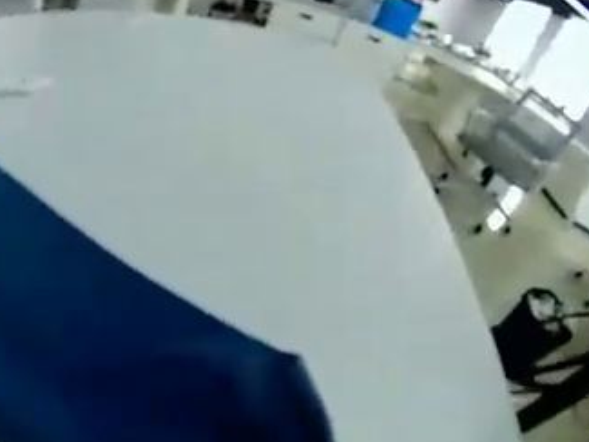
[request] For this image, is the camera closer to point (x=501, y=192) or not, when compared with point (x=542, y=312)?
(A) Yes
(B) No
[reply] B
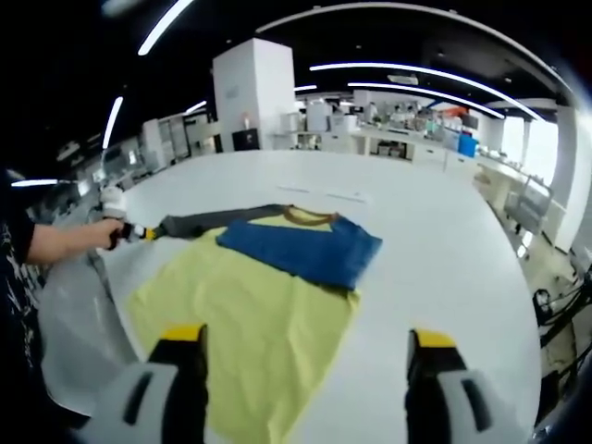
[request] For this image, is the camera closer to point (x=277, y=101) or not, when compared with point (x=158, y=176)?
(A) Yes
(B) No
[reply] B
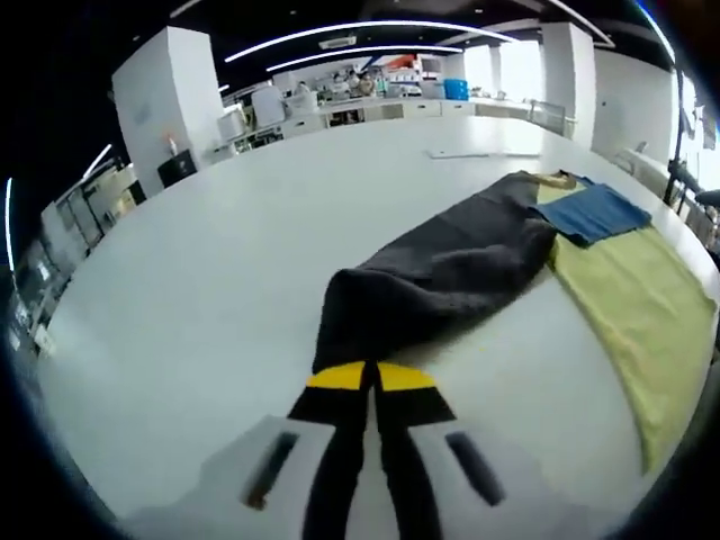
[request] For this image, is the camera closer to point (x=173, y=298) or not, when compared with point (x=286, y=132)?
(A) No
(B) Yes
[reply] B
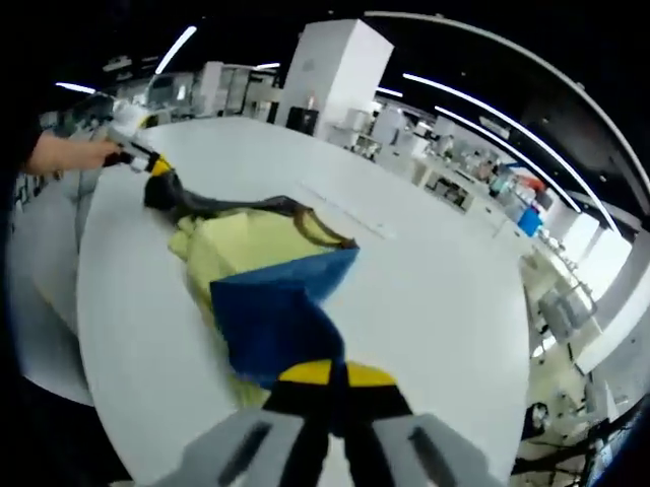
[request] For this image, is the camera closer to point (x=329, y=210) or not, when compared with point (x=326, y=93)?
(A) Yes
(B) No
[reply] A
